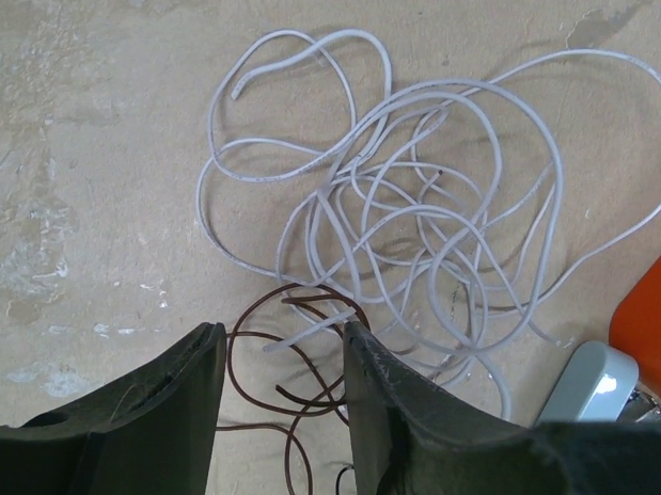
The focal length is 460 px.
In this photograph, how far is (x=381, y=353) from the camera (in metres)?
0.113

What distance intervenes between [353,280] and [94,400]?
13.3 centimetres

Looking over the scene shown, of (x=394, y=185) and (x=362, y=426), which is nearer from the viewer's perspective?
(x=362, y=426)

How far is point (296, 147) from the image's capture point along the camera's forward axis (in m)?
0.177

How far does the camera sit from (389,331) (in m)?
0.206

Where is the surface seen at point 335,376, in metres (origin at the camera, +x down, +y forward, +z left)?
(0.058, 0.206, -0.002)

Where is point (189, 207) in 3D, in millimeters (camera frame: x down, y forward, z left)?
(-17, 193, 60)

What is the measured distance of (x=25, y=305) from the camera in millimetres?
192

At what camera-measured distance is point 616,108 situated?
0.203 meters

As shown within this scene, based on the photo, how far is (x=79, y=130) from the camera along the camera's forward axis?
18.6cm

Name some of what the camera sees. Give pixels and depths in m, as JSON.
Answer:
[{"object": "small white-grey plug", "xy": [589, 384], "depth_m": 0.195}]

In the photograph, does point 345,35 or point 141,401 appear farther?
point 345,35

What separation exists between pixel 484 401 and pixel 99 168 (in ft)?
0.654

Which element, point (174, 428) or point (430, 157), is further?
point (430, 157)

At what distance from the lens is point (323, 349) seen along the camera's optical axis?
0.204 meters

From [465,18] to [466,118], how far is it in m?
0.041

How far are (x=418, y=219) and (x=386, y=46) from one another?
73 millimetres

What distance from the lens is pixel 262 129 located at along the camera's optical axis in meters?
0.192
